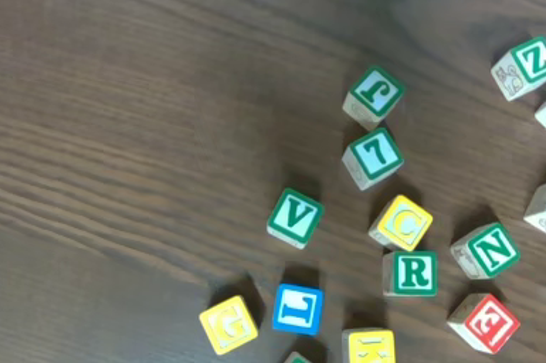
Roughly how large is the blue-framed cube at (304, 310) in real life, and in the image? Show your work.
Real span ≈ 3.2 cm
Edge pixels: (274, 305), (321, 313)
Span in pixels = √((321 - 274)² + (313 - 305)²) = 48 px
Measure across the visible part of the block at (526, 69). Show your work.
Real span ≈ 3.4 cm
Edge pixels: (513, 48), (537, 87)
Span in pixels = √((537 - 513)² + (87 - 48)²) = 46 px
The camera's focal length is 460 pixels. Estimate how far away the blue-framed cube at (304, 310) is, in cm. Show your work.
Depth = focal length · real span / span in pixels = 460 · 3.2 / 48 = 30.7 cm
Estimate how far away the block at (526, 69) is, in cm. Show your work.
Depth = focal length · real span / span in pixels = 460 · 3.4 / 46 = 34.0 cm
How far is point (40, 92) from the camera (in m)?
0.348
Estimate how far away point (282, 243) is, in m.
0.342
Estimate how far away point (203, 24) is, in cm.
36.0
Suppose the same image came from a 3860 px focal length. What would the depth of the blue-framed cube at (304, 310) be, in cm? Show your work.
Depth = focal length · real span / span in pixels = 3860 · 3.2 / 48 = 257.3 cm
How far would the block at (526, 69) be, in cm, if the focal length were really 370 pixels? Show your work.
Depth = focal length · real span / span in pixels = 370 · 3.4 / 46 = 27.3 cm
